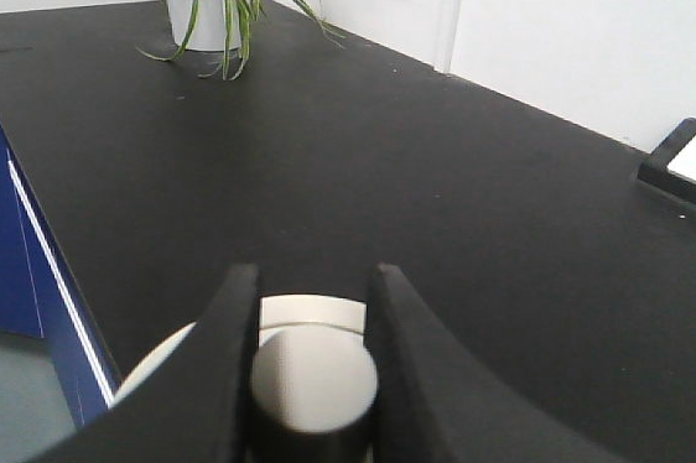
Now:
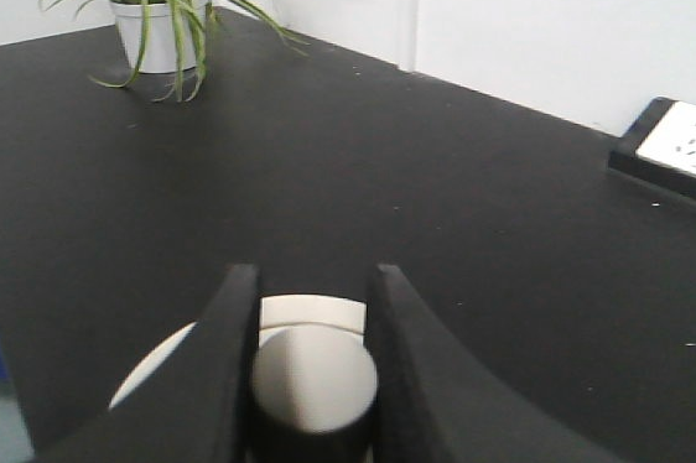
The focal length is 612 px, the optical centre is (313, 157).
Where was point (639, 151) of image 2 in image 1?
[670, 167]
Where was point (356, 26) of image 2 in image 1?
[395, 25]
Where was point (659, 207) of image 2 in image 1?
[685, 219]
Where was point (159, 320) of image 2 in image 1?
[215, 274]
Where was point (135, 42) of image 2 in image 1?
[185, 19]
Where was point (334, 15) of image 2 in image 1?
[375, 12]
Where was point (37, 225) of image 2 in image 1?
[95, 180]
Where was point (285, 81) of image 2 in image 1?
[324, 70]
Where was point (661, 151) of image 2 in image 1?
[691, 168]
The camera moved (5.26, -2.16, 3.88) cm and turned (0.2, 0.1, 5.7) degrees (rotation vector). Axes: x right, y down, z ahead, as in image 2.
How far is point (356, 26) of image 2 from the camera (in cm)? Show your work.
Same point in image 1: (395, 25)
Lens distortion: small
Corrected for the turn = (395, 25) rotated by (-0.2, -0.1, -5.7) degrees = (380, 20)
Disparity in x = 380 − 356 = 24 px
Pixels from centre = 380 − 313 = 67 px
Depth = (focal length × move right − pixels from centre × move ahead) ÷ disparity = (612 × 5.26 − 67 × 3.88) ÷ 24 = (3219.12 − 259.96) ÷ 24 = 2959.16 ÷ 24 = 123.3 cm
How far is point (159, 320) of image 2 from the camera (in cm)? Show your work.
Same point in image 1: (215, 274)
Lens distortion: small
Corrected for the turn = (215, 274) rotated by (-0.2, -0.1, -5.7) degrees = (226, 285)
Disparity in x = 226 − 159 = 67 px
Pixels from centre = 226 − 313 = -87 px
Depth = (focal length × move right − pixels from centre × move ahead) ÷ disparity = (612 × 5.26 − (-87) × 3.88) ÷ 67 = (3219.12 − (-337.56)) ÷ 67 = 3556.68 ÷ 67 = 53.1 cm
